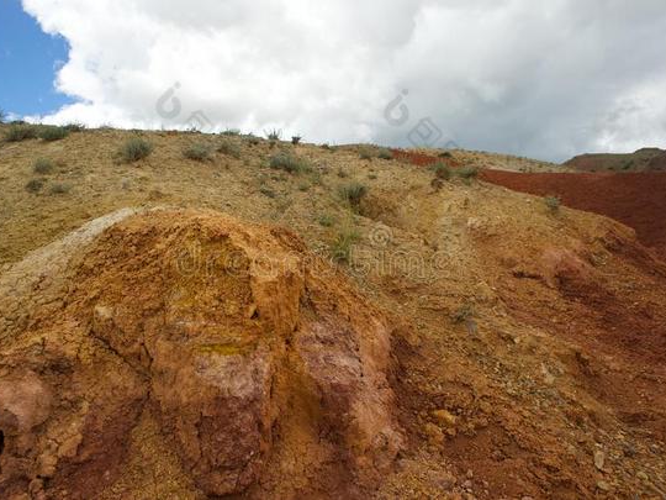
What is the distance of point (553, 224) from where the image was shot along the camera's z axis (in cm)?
847

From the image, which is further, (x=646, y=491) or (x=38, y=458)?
(x=646, y=491)

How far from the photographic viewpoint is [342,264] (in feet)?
18.7

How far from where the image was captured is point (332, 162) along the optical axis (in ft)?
36.3

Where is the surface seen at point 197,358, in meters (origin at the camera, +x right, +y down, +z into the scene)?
(-1.01, 0.81, 3.25)

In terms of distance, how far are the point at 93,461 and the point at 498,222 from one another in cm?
690

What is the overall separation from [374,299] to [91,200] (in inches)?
149

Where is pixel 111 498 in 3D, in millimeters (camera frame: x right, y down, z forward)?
(-1528, 1710, 2997)

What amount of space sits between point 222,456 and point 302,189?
5484mm

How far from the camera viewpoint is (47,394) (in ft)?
10.7

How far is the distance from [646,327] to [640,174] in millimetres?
10734

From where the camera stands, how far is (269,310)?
360 centimetres

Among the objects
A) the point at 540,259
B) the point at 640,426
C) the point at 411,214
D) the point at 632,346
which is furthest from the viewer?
the point at 411,214

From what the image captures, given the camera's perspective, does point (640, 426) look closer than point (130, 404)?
No

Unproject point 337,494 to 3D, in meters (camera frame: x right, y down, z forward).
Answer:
(0.03, 1.79, 3.23)

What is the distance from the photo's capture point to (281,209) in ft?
21.9

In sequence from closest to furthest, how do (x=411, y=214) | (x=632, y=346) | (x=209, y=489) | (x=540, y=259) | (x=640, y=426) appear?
1. (x=209, y=489)
2. (x=640, y=426)
3. (x=632, y=346)
4. (x=540, y=259)
5. (x=411, y=214)

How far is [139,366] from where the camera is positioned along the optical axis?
3524mm

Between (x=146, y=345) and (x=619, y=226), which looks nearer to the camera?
(x=146, y=345)

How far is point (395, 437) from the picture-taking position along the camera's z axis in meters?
3.68

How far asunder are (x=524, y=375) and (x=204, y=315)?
129 inches

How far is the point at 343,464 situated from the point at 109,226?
328 cm

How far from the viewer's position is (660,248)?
10829 millimetres
